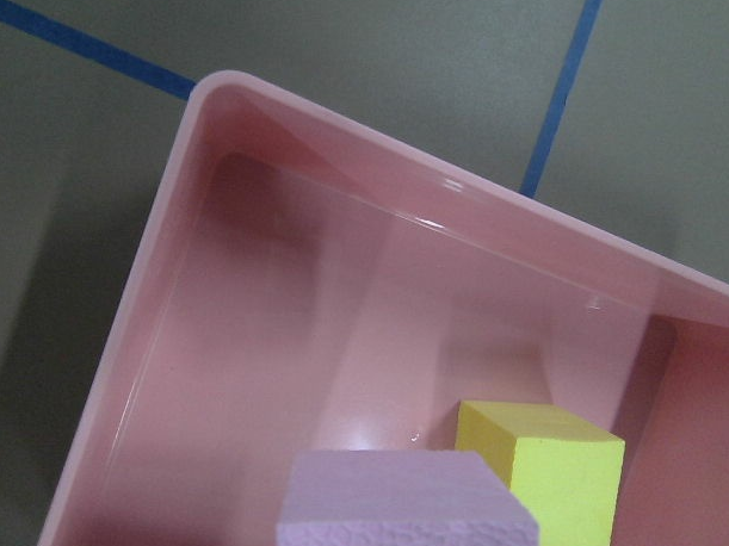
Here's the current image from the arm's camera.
Guess how far pixel (340, 244) is from the lens. No need to be exact.
=> 0.29 metres
Guess how far pixel (363, 255) is from the lens. No need to be exact.
=> 0.30 metres
Guess how far pixel (570, 25) is from the lens. No need to be exact.
=> 0.32 metres
Guess how far pixel (307, 502) is from the lens. No need to be exact.
=> 0.12 metres
Guess how far pixel (329, 455) is from the lens. No need to be exact.
=> 0.15 metres
